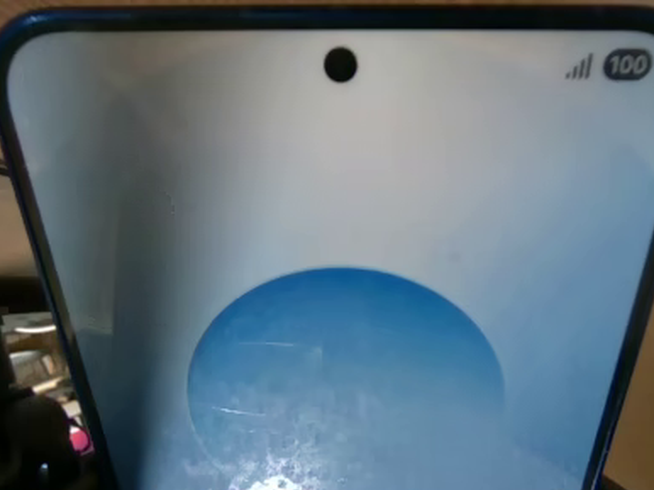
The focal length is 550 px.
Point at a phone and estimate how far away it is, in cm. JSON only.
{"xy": [349, 194], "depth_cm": 6.6}
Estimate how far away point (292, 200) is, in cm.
6.7
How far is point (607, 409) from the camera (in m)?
0.079
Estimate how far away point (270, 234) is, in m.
0.069
